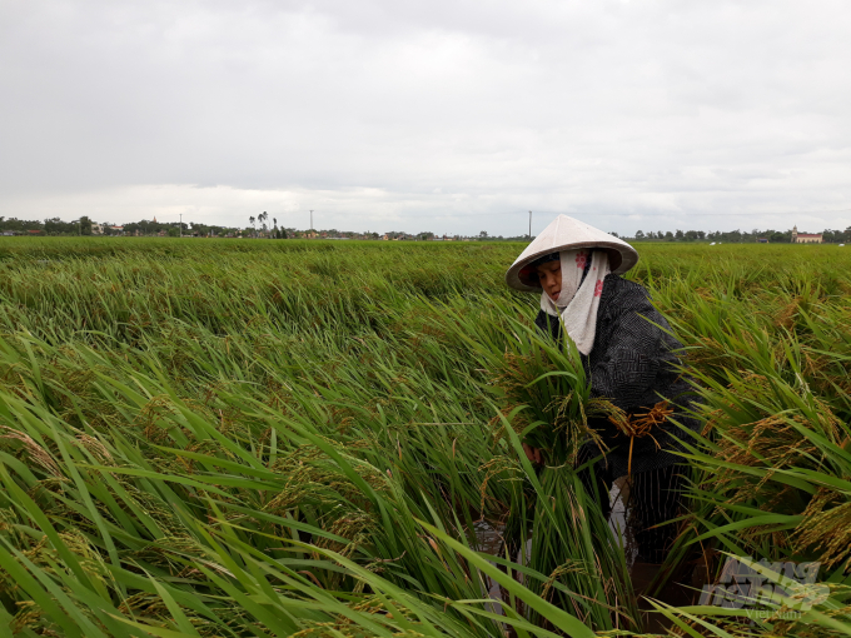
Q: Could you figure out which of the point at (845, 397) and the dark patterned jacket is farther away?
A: dark patterned jacket
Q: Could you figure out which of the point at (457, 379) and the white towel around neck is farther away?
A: point at (457, 379)
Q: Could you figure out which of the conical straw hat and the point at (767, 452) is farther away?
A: conical straw hat
